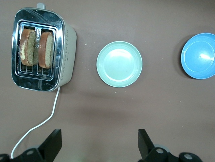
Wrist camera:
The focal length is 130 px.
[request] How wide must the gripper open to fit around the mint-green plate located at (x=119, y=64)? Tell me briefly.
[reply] Somewhere near 20.1 cm.
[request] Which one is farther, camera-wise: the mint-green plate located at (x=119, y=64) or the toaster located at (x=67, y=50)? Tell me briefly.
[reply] That would be the mint-green plate.
